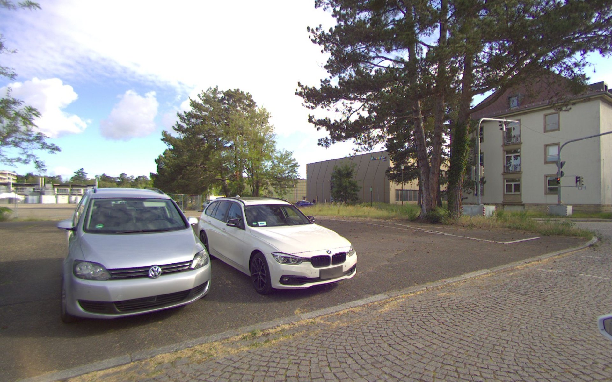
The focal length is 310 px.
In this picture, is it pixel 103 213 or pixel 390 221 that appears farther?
pixel 390 221

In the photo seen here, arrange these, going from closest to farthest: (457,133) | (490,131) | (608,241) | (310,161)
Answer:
(608,241) < (457,133) < (490,131) < (310,161)

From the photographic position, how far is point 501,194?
40.5 m

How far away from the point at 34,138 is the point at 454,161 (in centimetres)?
1918

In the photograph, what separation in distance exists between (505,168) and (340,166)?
21590 mm

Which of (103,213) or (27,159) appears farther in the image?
(27,159)

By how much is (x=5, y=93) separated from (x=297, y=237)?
14034mm

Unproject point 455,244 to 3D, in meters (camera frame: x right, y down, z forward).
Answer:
(4.53, 1.52, 9.70)

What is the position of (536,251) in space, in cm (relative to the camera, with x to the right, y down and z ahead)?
(641, 158, 881)

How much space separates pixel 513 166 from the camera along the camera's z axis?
39475 millimetres

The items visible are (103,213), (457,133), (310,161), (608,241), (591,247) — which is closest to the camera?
(103,213)

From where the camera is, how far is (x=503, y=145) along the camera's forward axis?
40.3m

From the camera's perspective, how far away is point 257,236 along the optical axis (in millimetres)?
5196

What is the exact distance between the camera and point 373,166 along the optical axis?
59732mm

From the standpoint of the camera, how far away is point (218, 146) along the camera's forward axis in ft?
155

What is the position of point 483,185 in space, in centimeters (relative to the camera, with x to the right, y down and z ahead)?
(2370, -102, 4240)

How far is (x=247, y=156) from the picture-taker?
44528mm

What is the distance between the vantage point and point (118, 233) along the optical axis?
4.09 m

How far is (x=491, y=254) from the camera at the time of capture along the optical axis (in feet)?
27.4

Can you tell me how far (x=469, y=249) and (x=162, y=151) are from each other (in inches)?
2928

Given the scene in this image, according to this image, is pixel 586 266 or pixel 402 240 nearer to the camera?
pixel 586 266

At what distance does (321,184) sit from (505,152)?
40.0m

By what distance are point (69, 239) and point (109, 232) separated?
0.44m
